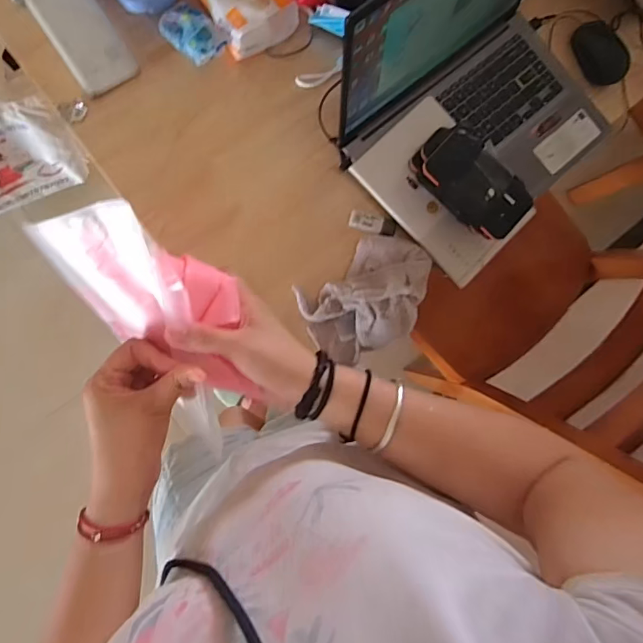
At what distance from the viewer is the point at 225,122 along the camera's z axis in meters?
0.563

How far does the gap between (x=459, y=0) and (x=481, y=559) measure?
52.4cm

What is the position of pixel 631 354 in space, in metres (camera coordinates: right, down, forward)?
(0.520, 0.042, 0.857)

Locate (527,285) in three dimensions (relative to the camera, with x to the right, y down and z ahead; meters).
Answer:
(0.485, -0.101, 1.154)

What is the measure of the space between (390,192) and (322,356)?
0.294 meters

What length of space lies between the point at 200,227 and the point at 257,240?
7.3 centimetres

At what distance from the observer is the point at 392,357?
54.78 inches

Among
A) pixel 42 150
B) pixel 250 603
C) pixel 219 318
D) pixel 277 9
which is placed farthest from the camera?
pixel 42 150

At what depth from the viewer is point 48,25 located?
1.586 feet

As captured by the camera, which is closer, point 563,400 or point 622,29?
point 622,29

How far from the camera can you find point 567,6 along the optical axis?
0.637 meters

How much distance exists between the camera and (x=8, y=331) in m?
1.224

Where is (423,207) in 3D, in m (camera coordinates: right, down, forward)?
(0.128, -0.151, 0.591)

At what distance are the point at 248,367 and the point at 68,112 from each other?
0.417m

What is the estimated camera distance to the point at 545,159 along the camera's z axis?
0.625 metres

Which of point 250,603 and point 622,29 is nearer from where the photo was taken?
point 250,603

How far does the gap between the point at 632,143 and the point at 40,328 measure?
166.6 cm

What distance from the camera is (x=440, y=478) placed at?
389mm

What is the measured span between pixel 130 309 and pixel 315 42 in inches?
17.64

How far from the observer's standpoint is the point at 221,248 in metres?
0.565

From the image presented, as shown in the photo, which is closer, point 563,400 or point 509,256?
point 563,400

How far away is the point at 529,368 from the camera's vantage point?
1.196 m

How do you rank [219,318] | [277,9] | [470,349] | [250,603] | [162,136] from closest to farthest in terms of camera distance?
1. [250,603]
2. [219,318]
3. [277,9]
4. [162,136]
5. [470,349]
